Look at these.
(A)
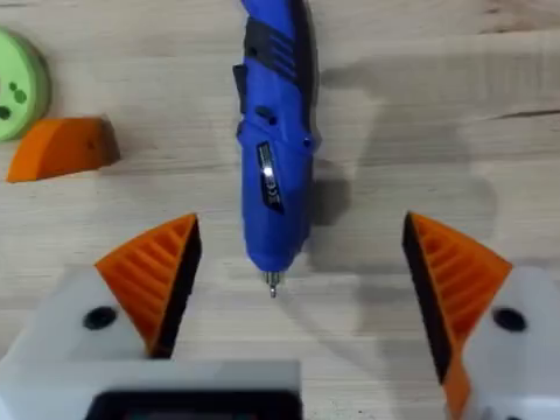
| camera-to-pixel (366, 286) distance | 13.7 inches |
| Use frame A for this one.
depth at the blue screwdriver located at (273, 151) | 11.5 inches |
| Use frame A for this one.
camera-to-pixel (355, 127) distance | 12.7 inches |
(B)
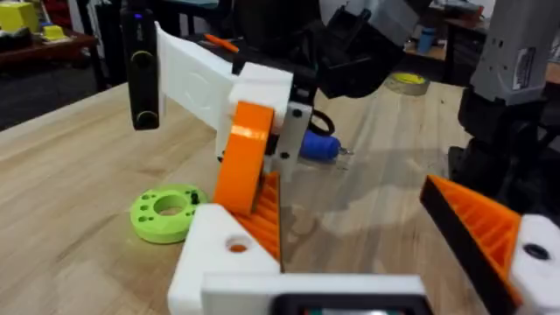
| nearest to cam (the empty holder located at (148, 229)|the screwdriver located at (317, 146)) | The empty holder |
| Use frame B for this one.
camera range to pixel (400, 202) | 17.4 inches |
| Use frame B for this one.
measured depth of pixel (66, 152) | 19.4 inches |
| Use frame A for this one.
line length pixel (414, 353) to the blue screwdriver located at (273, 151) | 8.1 inches |
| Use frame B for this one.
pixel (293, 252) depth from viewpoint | 14.1 inches |
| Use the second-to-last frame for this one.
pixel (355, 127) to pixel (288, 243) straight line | 4.0 inches |
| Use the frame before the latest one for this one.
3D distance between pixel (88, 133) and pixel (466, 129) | 11.1 inches |
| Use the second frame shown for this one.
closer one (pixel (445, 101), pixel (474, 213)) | Pixel (474, 213) |
